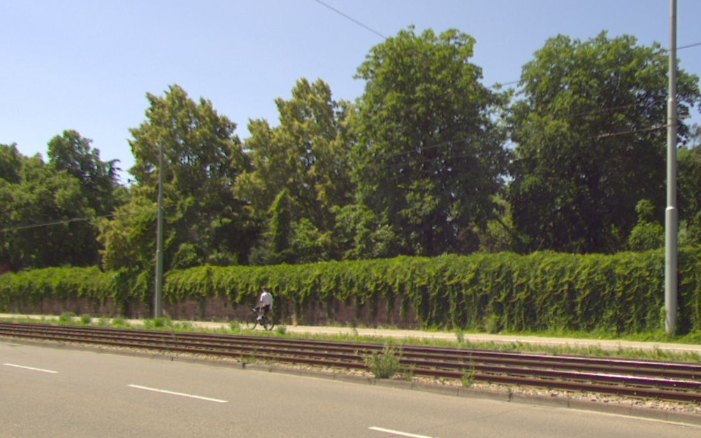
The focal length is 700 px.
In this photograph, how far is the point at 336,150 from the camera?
44378 mm

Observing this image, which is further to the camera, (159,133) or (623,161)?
(159,133)

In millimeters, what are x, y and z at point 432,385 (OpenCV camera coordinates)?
(1356, 2686, 11314)

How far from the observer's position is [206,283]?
3960 centimetres

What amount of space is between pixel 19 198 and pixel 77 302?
19.1m

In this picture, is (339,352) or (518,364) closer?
(518,364)

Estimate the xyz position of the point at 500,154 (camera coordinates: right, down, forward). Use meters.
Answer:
(7.06, -2.98, 32.53)

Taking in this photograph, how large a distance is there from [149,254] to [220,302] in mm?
8240

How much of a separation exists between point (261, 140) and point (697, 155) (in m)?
26.7

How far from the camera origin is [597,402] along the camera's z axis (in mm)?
9472

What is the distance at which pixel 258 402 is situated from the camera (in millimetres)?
10165

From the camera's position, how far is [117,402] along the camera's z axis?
1037cm

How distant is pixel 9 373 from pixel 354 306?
17215 millimetres

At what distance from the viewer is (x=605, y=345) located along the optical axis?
1958cm

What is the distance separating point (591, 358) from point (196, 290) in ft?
91.5

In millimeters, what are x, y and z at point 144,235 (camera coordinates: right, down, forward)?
(-12548, 1107, 45187)

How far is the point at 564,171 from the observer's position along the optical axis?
30371 millimetres

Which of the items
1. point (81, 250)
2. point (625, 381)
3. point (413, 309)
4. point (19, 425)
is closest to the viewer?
point (19, 425)

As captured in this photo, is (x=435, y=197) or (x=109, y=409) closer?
(x=109, y=409)

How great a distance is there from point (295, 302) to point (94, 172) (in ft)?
171

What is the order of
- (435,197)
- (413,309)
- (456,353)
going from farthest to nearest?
(435,197), (413,309), (456,353)

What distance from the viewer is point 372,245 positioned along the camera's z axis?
106 ft

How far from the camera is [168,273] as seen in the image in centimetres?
4427
